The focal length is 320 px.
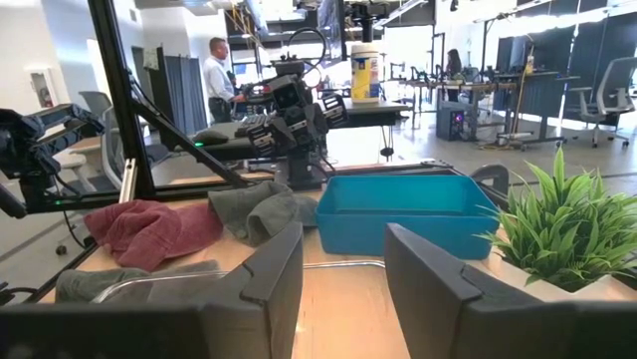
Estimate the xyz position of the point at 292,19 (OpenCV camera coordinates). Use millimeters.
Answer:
(-312, -2145, 4265)

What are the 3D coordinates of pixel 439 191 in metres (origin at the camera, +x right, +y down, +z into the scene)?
(0.222, 0.019, 0.576)

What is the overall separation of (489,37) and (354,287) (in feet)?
17.325

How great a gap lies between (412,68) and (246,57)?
2377 millimetres

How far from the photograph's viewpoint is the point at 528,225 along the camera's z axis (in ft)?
0.920

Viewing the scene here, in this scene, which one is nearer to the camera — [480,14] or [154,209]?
[154,209]

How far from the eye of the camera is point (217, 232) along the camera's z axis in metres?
0.559

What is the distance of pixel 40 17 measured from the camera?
324.2 cm

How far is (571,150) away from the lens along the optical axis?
4.045 m

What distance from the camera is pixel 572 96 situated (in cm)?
414.4

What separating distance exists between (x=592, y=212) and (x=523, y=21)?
533.1 centimetres

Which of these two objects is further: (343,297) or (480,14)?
(480,14)

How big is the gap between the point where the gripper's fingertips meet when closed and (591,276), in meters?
0.267

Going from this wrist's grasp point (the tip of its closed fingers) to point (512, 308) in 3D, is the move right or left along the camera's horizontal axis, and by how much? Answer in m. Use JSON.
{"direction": "right", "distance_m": 0.020}

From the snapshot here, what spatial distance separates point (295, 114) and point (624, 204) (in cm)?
45.0

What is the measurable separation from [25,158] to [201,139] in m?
0.442

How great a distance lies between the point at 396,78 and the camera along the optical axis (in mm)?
4682

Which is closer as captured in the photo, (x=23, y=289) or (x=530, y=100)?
(x=23, y=289)

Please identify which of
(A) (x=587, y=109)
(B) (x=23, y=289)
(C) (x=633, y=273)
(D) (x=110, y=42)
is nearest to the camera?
(C) (x=633, y=273)

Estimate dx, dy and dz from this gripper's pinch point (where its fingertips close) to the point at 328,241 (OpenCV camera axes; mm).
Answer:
(9, 69, 358)

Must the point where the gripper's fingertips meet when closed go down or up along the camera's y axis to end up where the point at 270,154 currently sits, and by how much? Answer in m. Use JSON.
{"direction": "up", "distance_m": 0.068}

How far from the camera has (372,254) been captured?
0.459m

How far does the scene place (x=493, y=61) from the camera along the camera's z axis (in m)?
4.557

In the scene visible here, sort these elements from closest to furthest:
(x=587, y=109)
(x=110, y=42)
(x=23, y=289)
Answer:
(x=23, y=289)
(x=110, y=42)
(x=587, y=109)

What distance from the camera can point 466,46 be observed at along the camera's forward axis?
458.8 cm

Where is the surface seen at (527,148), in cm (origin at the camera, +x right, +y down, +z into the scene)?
(278.9, -43.4, 421.4)

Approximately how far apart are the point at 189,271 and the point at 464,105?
16.046 feet
